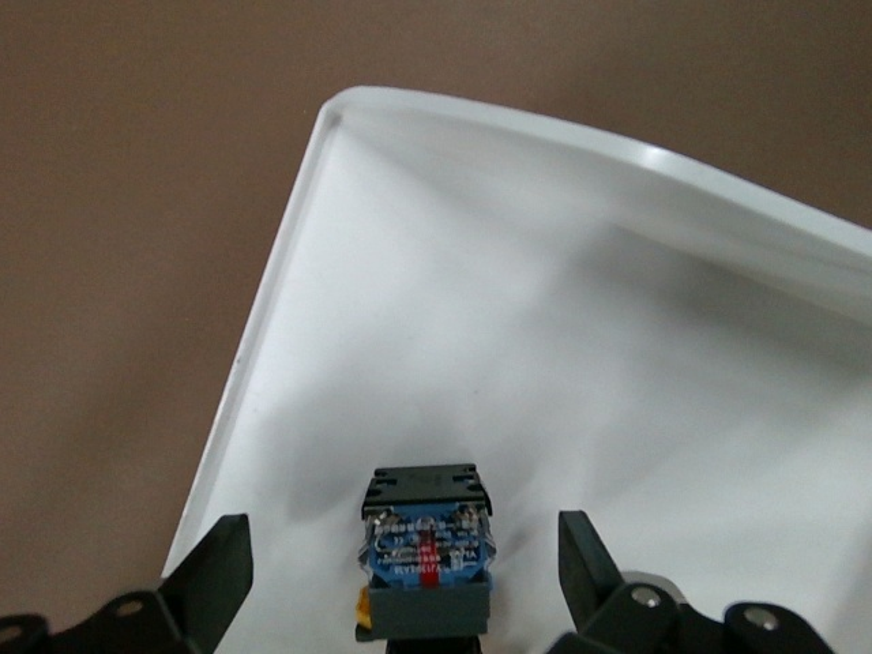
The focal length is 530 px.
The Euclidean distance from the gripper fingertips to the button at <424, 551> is 16 mm.
